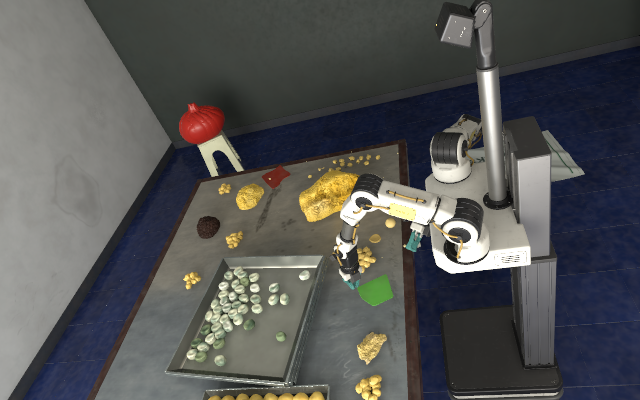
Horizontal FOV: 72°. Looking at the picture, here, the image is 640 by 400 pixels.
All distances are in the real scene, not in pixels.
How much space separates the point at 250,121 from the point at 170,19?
1194 millimetres

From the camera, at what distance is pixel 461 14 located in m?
1.00

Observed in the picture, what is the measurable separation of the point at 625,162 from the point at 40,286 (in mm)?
3980

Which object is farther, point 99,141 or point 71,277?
point 99,141

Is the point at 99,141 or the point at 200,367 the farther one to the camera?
the point at 99,141

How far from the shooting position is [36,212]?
317.7 cm

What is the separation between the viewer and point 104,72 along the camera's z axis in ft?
13.36

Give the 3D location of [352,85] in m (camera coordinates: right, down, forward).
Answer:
(0.309, -1.088, 4.227)

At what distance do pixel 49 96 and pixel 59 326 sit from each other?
1.74m

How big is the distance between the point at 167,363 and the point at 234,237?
2.095 feet

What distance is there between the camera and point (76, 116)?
367.1 centimetres

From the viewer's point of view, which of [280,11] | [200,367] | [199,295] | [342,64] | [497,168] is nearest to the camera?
[497,168]

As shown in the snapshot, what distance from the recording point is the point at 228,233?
2233 mm

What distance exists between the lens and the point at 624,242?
93.55 inches

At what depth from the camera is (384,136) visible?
3856 millimetres

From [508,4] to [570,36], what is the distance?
61.6 centimetres

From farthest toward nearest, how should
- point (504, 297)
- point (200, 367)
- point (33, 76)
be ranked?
point (33, 76)
point (504, 297)
point (200, 367)

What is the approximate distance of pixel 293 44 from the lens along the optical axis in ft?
13.21

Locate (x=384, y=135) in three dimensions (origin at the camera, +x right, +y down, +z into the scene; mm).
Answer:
(561, -561, 3867)

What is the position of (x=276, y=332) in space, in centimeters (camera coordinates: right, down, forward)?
(-16.0, 48.8, 163.8)

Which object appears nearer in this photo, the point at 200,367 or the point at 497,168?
the point at 497,168

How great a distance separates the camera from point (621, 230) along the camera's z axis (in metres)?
2.44

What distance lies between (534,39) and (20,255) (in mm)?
4285
